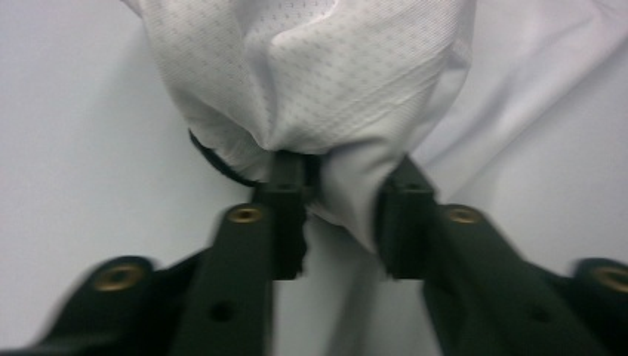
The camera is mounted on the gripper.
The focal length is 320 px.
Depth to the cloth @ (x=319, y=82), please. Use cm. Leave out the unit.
8.1
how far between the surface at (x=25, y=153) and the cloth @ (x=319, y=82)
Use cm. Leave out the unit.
15.2
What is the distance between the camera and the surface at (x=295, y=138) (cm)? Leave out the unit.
8.8
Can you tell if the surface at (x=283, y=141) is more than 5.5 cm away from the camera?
yes
